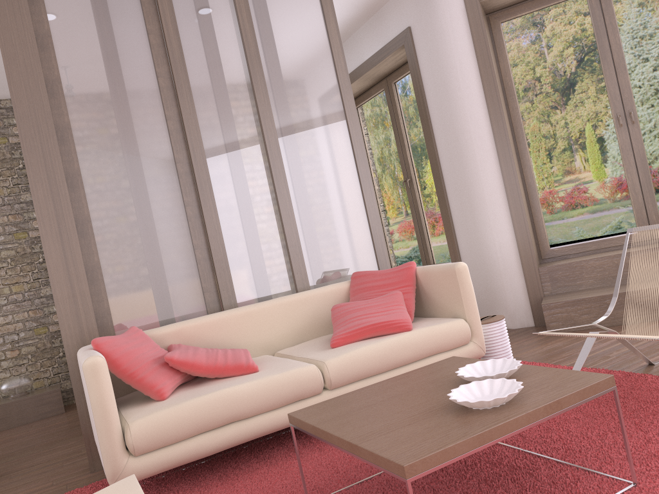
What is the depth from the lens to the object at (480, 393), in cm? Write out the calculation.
Edges: (449, 399), (523, 387)
Real span parallel to the image plane ≈ 24.8 cm
Span in pixels = √((523 - 449)² + (399 - 387)²) = 75 px
Focal length ≈ 570 px
Depth = focal length · real span / span in pixels = 570 · 24.8 / 75 = 188.5 cm
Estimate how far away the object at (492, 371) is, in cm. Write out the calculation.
Edges: (456, 371), (521, 365)
Real span parallel to the image plane ≈ 24.8 cm
Span in pixels = √((521 - 456)² + (371 - 365)²) = 65 px
Depth = focal length · real span / span in pixels = 570 · 24.8 / 65 = 217.5 cm
